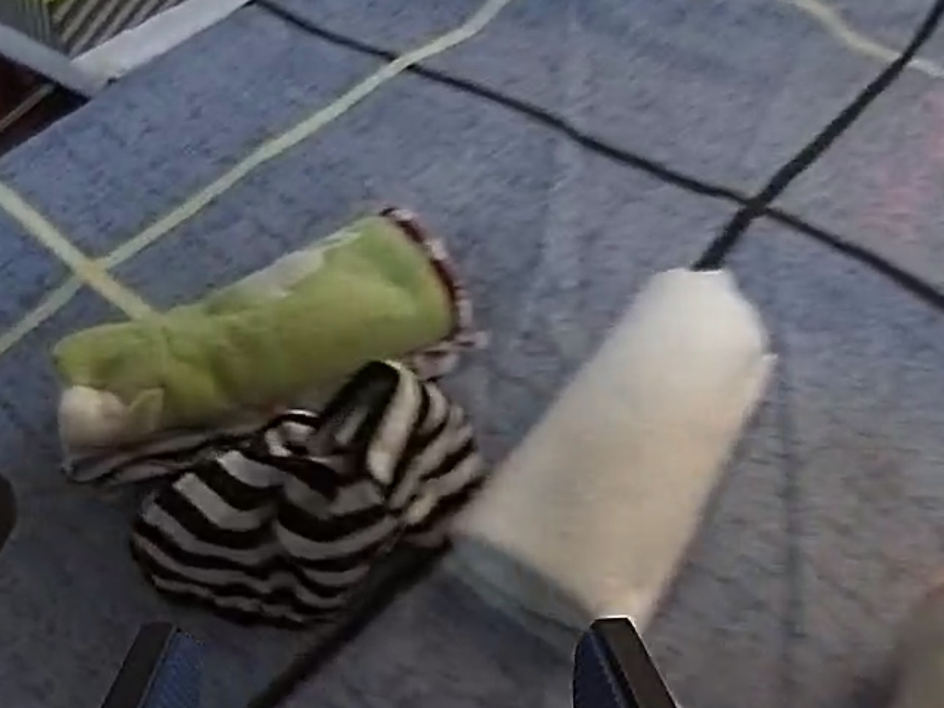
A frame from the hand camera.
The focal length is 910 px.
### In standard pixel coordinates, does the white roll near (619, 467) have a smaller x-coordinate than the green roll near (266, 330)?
no

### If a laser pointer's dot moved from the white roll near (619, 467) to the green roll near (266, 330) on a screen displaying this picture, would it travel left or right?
left

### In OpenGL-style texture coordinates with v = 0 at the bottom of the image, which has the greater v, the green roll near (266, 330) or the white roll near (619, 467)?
the green roll

